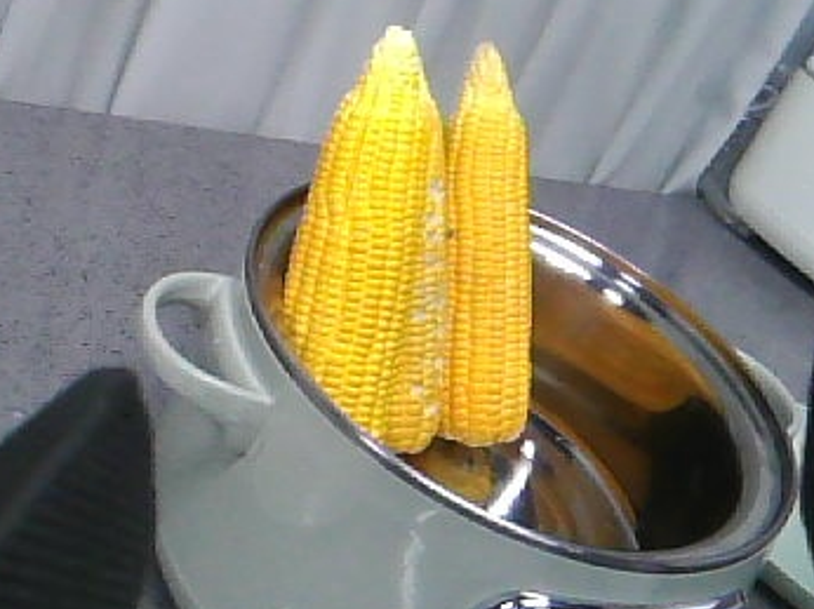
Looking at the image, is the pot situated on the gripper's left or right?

Easy: right.

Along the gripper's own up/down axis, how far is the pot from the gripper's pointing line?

Looks like 19.8 cm down.

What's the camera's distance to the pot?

Maybe 37.0 cm.

